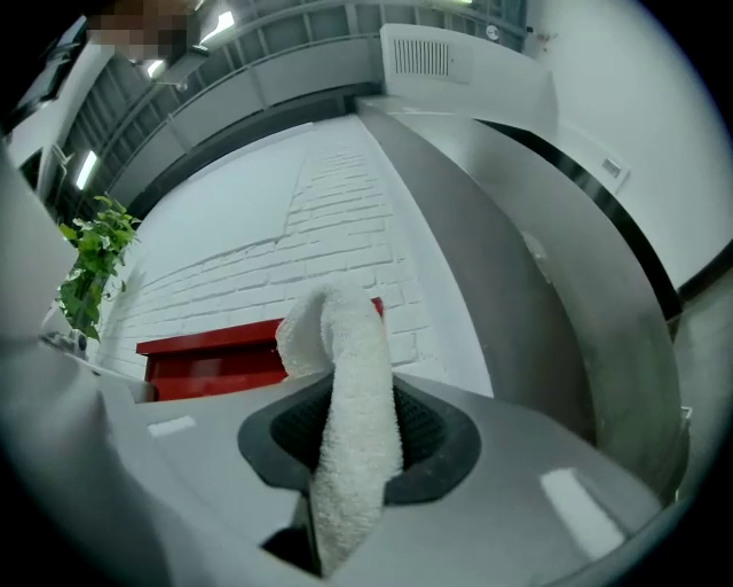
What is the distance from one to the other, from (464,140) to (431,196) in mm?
180

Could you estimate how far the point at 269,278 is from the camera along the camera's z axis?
48.0 cm

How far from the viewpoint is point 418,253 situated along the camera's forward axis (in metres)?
0.449

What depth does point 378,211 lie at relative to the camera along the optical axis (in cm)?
55.8

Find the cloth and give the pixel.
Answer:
(348, 402)

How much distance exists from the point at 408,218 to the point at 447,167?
222 millimetres

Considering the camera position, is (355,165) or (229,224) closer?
(229,224)

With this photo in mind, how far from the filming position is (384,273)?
440 mm

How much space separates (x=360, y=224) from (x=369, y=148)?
69.8 centimetres

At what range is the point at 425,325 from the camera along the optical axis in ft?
1.192

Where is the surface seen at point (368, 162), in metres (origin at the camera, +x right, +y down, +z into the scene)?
(0.025, -0.639, 0.759)

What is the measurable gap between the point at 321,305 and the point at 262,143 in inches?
88.20

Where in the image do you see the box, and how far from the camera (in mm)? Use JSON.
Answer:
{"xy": [219, 357], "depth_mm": 137}

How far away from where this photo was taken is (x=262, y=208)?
677mm

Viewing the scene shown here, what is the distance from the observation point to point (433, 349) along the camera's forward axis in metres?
0.338

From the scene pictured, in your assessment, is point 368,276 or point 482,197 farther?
point 368,276

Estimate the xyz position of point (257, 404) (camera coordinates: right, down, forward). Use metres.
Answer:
(-0.043, 0.047, 0.057)

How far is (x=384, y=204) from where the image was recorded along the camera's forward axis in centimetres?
57.5

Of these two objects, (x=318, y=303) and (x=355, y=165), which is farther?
(x=355, y=165)
